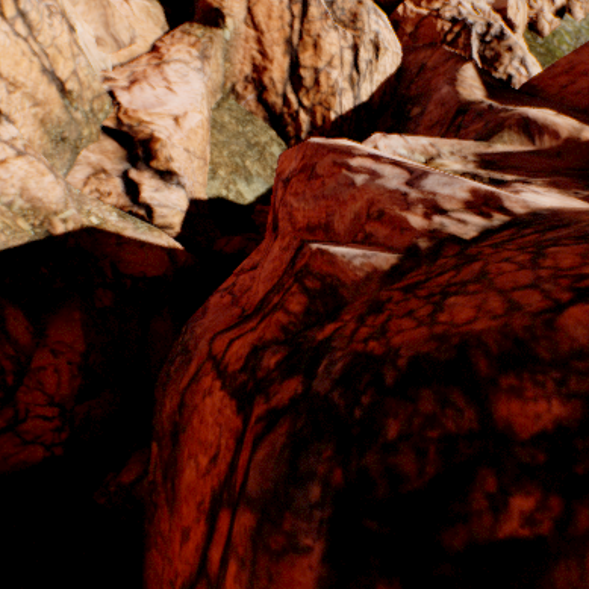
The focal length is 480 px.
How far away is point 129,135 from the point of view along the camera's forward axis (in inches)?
701

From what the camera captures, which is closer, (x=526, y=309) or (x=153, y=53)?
(x=526, y=309)

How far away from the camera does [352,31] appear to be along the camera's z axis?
80.3ft

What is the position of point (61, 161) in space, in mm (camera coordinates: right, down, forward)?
(-7246, -4279, 16335)

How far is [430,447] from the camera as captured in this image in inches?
178

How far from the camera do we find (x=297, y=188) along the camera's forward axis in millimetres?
10020

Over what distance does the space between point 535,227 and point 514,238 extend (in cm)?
39

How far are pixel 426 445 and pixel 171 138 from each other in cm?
1611

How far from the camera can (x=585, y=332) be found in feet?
12.9

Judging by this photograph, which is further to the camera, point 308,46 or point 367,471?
point 308,46

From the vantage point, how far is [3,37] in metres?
13.4

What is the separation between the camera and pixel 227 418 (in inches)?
288

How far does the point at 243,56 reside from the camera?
2344 cm

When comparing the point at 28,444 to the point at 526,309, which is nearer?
the point at 526,309

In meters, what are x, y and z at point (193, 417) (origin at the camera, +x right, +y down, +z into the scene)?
(-1.64, 2.05, 8.60)

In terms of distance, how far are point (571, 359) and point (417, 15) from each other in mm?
32667

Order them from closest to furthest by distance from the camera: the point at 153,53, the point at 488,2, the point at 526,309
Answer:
the point at 526,309 < the point at 153,53 < the point at 488,2

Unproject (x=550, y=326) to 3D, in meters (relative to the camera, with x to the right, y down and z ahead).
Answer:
(2.31, 0.28, 4.10)

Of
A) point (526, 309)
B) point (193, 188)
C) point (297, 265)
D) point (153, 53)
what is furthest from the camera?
point (153, 53)

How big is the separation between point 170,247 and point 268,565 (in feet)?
41.4

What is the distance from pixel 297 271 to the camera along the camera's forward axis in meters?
7.82

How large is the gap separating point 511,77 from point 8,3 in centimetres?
2669

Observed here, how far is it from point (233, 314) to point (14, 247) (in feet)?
21.3
